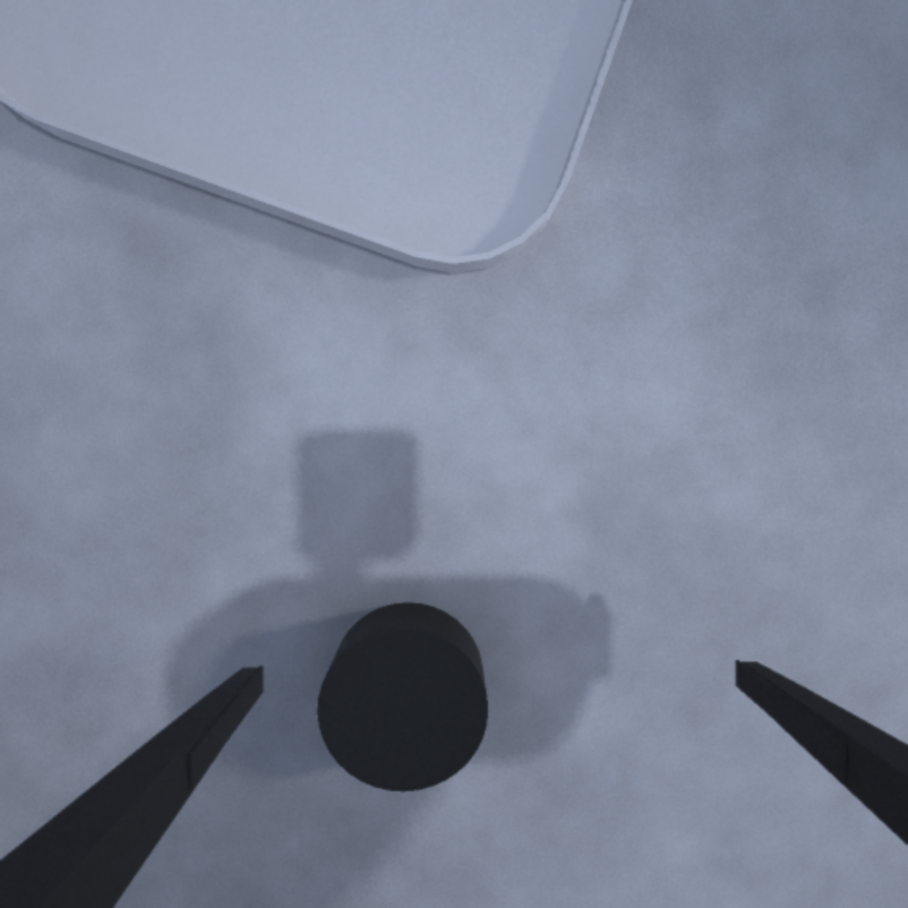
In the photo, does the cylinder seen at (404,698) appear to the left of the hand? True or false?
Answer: true
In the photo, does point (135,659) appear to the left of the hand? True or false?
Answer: true
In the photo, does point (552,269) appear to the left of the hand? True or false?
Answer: false
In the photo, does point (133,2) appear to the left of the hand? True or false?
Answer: true
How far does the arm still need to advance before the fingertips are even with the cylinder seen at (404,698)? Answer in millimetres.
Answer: approx. 60 millimetres
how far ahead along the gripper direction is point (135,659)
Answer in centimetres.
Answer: approx. 8.1 centimetres
